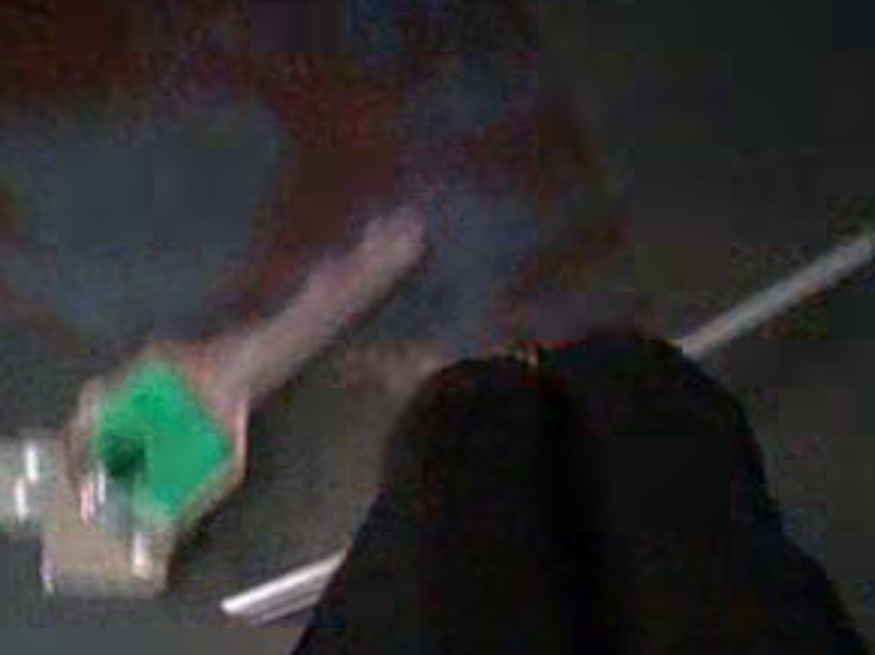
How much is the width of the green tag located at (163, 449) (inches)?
0.5 inches
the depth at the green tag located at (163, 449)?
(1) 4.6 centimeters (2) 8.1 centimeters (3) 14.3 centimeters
(3) 14.3 centimeters
